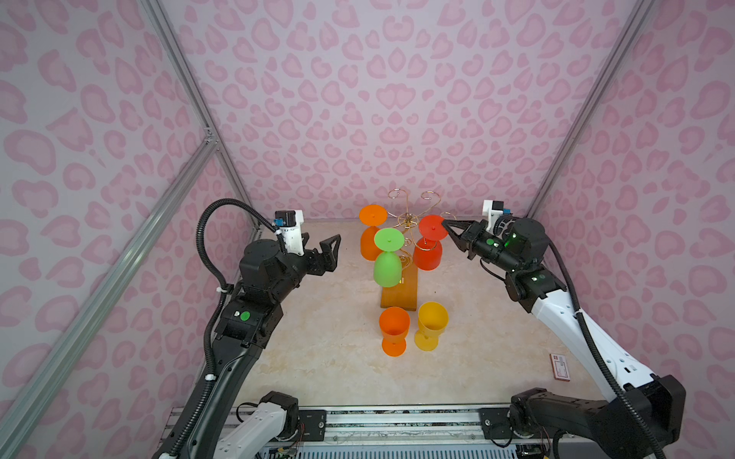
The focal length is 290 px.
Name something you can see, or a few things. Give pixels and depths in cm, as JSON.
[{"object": "yellow wine glass", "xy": [432, 319], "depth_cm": 83.5}]
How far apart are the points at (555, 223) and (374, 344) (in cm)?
82.3
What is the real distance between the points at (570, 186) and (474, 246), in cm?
63.3
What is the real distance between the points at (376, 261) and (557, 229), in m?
0.76
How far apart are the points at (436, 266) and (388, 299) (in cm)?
22.7
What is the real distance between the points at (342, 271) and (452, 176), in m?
0.56
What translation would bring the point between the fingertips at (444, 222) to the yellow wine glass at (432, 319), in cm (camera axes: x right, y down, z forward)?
-0.5, 27.4, 12.5
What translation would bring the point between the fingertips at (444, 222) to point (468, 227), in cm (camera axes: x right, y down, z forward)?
4.8, 1.5, -3.7
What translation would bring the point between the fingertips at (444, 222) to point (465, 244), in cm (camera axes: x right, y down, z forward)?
3.3, 5.6, -6.7
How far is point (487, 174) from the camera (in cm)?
110.3
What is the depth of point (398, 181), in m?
1.12
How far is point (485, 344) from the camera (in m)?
0.89
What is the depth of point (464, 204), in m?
1.21
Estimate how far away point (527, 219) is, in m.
0.57
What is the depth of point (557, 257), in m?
0.62
